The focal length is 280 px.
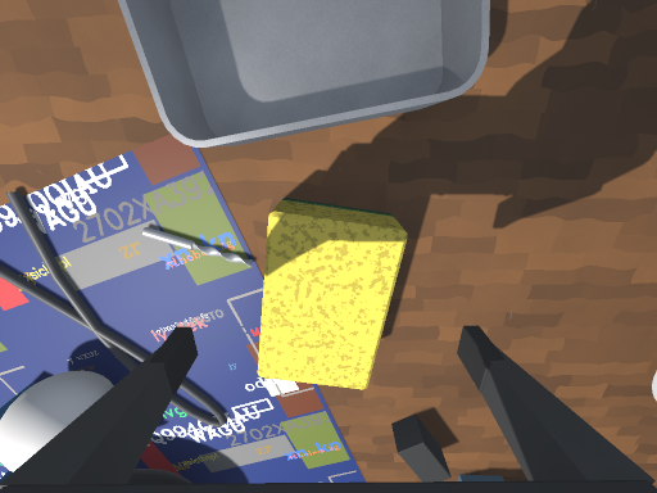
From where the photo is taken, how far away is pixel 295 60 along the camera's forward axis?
132mm

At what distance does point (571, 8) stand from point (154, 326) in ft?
0.959

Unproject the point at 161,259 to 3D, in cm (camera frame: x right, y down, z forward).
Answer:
(-10.5, 0.8, 17.3)

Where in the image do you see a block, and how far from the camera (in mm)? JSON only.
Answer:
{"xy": [420, 449], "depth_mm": 201}

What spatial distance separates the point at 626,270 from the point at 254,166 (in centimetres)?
23.7

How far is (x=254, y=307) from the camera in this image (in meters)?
0.185

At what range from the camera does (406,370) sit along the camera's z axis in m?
0.204

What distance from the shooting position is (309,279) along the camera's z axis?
13.8 centimetres

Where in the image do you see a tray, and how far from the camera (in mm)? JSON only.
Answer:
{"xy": [300, 62], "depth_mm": 132}

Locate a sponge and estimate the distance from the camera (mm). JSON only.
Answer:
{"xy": [326, 292], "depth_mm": 140}

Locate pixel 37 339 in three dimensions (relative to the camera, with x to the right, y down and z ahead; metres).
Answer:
(-0.208, 0.067, 0.197)

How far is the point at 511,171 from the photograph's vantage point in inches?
5.98

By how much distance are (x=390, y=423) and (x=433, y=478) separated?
4.8 cm

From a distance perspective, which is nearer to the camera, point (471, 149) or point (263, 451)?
point (471, 149)

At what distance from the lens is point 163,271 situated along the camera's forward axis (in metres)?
0.176

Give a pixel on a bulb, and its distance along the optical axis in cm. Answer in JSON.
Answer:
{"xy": [46, 412], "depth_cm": 16.3}

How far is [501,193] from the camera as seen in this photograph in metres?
0.156

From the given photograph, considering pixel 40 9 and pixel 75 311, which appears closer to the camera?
pixel 40 9

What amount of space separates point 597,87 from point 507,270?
0.338 ft

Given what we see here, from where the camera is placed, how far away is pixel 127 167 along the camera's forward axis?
0.502ft

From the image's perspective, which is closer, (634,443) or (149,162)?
(149,162)
